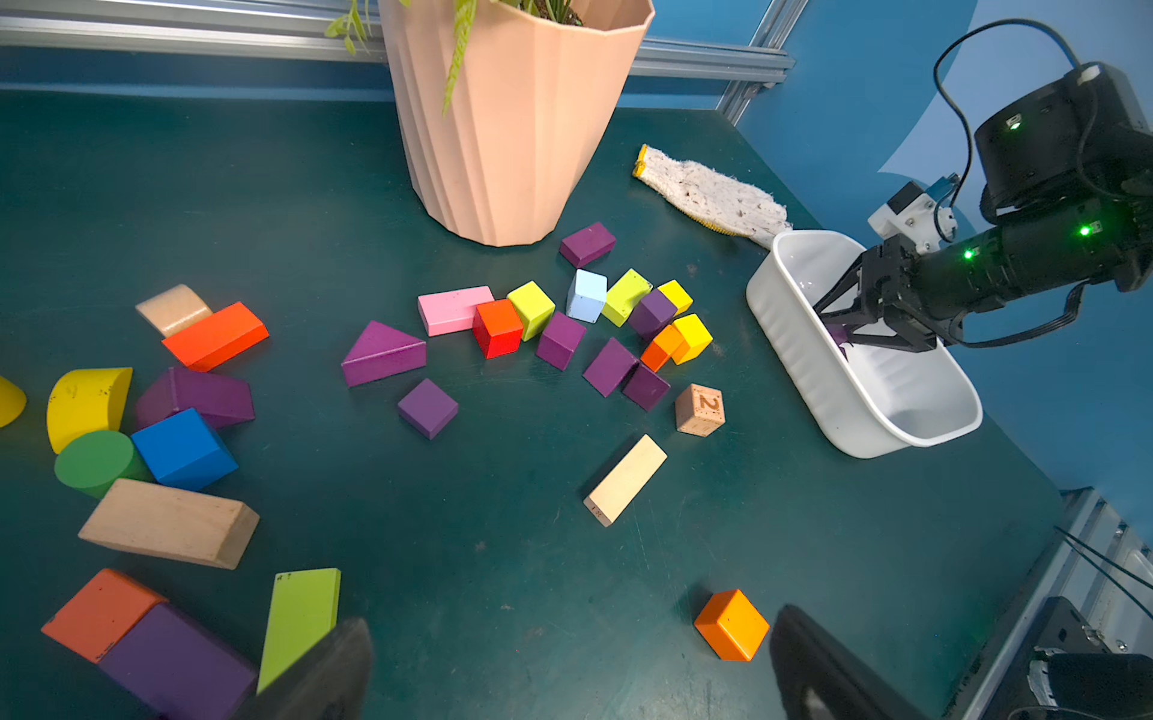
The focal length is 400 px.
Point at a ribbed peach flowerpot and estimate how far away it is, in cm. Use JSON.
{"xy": [512, 125], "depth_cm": 28.2}
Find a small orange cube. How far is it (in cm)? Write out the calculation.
Location: (731, 624)
Edge pixels: (710, 646), (755, 608)
Size in the image = sqrt((755 - 710)**2 + (646 - 608)**2) = 59 px
Real size ~ 3.8 cm
Depth = focal length * real size / size in the image = 400 * 3.8 / 59 = 25.8 cm
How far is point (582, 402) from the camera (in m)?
0.34
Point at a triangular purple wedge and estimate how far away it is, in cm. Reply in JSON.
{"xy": [381, 354], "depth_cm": 27.8}
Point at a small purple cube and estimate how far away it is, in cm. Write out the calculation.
Location: (428, 407)
Edge pixels: (410, 392), (445, 425)
Size in the image = sqrt((445 - 410)**2 + (425 - 392)**2) = 48 px
Real size ~ 3.3 cm
Depth = focal length * real size / size in the image = 400 * 3.3 / 48 = 27.5 cm
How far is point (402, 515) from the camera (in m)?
0.26
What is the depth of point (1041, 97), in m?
0.27
